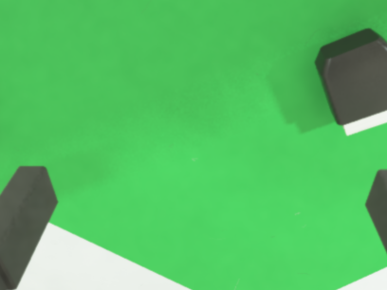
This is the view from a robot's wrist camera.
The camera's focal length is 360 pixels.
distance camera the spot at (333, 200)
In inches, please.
8.4

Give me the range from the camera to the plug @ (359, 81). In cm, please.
14.1

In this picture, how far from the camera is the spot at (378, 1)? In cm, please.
13.5

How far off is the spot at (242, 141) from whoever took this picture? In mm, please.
185

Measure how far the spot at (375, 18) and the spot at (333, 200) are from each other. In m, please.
0.113

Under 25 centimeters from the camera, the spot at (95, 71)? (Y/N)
Y

